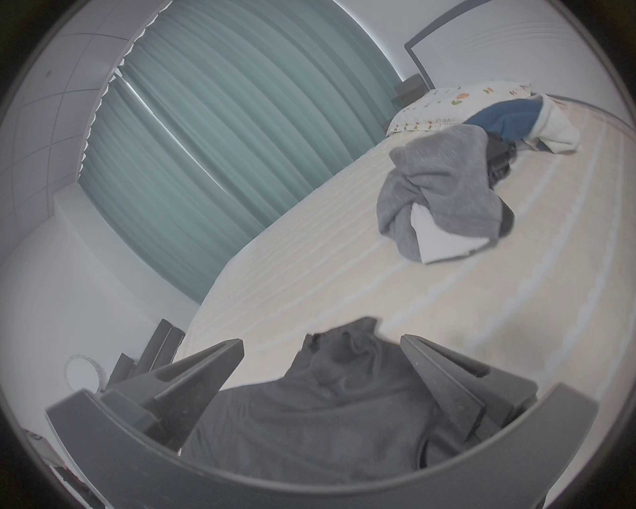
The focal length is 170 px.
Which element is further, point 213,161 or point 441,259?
point 213,161

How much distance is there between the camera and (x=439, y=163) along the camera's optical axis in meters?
0.187

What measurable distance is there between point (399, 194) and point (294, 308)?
0.301m

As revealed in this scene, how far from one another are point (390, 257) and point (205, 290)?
2.407 m

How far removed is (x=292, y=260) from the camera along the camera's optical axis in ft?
1.731

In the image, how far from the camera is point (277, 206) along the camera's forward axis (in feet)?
4.675

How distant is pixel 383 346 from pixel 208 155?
163.8 cm

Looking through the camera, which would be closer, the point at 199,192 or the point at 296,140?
the point at 296,140

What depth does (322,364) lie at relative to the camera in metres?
0.213

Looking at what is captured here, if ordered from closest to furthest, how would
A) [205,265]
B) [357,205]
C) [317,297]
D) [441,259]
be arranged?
[441,259], [317,297], [357,205], [205,265]

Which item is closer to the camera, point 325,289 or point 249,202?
point 325,289

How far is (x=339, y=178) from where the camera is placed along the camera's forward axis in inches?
34.62

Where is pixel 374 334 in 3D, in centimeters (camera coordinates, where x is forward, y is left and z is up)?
(20.0, -7.2, -10.1)

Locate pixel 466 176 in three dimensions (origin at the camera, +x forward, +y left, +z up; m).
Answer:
(0.156, -0.180, 0.095)

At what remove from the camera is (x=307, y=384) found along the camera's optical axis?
20.3 centimetres

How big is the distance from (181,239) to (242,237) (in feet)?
2.487

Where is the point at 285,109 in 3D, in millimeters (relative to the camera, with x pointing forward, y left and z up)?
(1006, 233, 1056)

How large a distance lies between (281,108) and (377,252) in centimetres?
131.6

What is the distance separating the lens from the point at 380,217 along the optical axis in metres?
0.316

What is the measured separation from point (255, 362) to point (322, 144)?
137.6cm

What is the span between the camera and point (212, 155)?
1.142m

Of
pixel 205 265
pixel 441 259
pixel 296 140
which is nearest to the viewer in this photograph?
pixel 441 259

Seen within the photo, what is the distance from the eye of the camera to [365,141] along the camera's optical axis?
1168 millimetres
